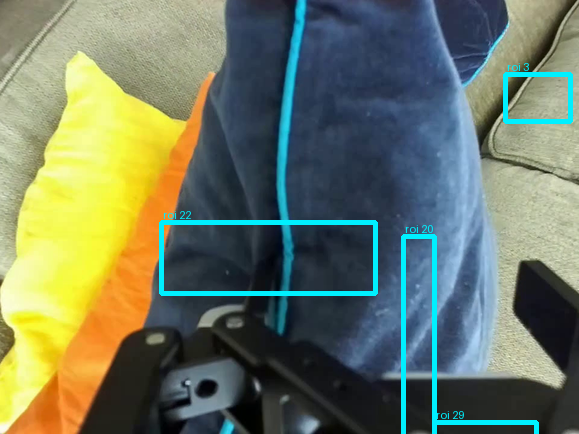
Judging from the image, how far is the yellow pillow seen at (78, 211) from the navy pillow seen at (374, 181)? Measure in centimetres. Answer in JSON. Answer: {"estimate_cm": 41.0}
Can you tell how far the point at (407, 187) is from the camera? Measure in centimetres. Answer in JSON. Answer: {"estimate_cm": 14.4}
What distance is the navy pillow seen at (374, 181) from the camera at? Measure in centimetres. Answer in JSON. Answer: {"estimate_cm": 14.5}
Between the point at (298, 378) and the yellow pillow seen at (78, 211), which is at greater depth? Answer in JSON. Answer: {"estimate": "yellow pillow seen at (78, 211)"}
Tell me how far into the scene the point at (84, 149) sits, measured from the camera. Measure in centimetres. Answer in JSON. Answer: {"estimate_cm": 47.6}
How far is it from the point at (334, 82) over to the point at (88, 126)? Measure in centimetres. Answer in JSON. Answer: {"estimate_cm": 40.6}
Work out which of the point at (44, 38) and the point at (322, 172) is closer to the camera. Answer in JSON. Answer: {"estimate": "point at (322, 172)"}
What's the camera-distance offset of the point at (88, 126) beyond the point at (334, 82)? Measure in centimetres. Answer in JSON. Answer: {"estimate_cm": 33.4}
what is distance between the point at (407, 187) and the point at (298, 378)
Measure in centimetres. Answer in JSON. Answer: {"estimate_cm": 8.0}
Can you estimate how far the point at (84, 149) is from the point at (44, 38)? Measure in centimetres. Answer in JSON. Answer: {"estimate_cm": 14.3}
